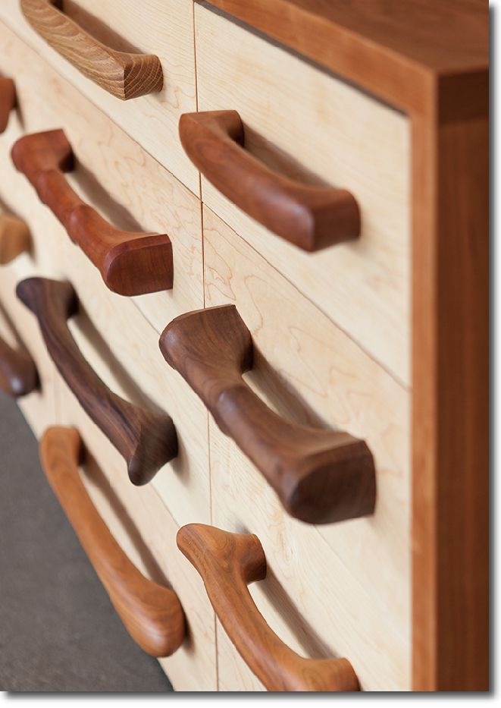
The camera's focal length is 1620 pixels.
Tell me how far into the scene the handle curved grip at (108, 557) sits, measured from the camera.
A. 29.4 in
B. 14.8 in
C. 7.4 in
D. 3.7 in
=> A
